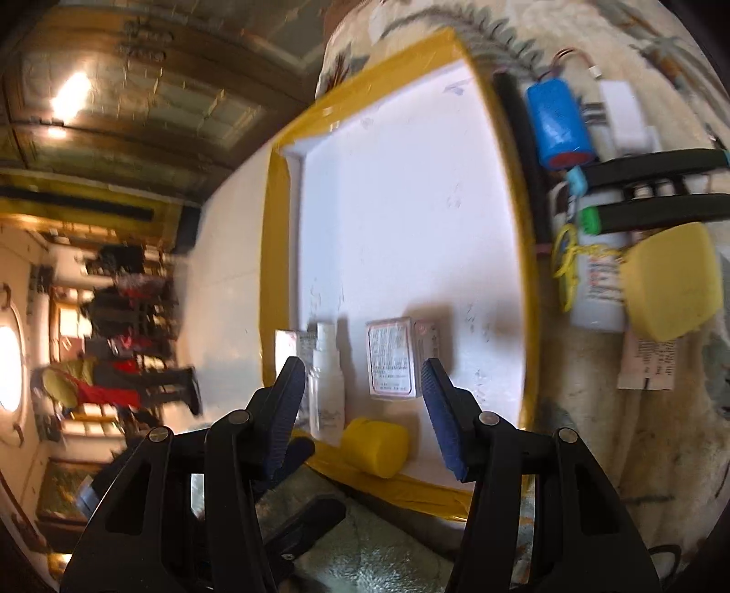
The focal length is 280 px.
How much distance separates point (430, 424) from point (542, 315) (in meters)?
0.100

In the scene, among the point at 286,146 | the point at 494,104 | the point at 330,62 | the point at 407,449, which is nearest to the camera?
the point at 494,104

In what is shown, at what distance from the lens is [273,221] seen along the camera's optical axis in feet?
0.881

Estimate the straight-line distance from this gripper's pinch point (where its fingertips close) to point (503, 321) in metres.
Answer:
0.083

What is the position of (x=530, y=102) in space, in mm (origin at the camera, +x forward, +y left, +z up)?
(124, -109, 127)

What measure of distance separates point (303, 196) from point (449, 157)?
0.166 metres

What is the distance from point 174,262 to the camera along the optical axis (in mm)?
2863

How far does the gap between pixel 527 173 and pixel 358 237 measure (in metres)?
0.138

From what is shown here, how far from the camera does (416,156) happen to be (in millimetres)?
188

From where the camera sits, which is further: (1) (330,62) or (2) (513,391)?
(1) (330,62)

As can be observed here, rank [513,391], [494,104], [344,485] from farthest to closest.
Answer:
[344,485]
[513,391]
[494,104]

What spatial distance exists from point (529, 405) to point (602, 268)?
7.1 centimetres

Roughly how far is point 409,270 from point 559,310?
0.102 m

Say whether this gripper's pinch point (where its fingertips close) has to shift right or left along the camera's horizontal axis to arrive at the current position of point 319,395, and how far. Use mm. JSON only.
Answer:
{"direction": "left", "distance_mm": 34}

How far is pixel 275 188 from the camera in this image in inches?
10.66

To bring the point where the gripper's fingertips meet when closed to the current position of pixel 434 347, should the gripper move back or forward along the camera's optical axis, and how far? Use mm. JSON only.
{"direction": "forward", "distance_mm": 34}

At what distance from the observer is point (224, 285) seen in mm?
1606

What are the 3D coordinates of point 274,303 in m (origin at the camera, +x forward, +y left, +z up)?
(0.264, 0.085, -0.004)

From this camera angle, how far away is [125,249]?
2234 mm

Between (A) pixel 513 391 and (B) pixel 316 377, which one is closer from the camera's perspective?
(A) pixel 513 391

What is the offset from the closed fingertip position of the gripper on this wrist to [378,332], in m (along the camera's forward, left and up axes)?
(0.034, -0.008, 0.017)

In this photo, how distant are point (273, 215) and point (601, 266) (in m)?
0.274

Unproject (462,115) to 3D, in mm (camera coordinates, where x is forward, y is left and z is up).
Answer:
(161, -72, 131)

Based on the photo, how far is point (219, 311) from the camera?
65.20 inches

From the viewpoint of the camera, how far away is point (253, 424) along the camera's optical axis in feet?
0.245

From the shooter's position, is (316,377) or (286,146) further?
(286,146)

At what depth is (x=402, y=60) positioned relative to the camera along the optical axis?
0.511ft
